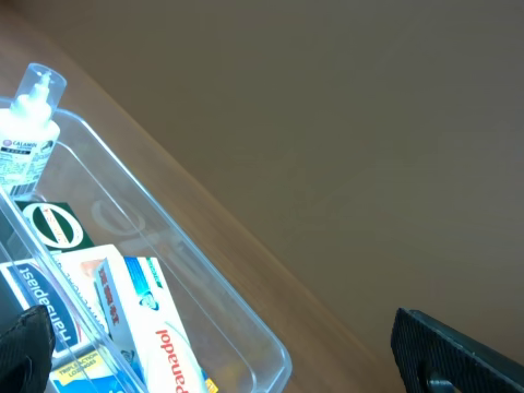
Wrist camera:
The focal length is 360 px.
How far off are the gripper fingertips from the bottle at x=15, y=142? (in mm)
Answer: 266 mm
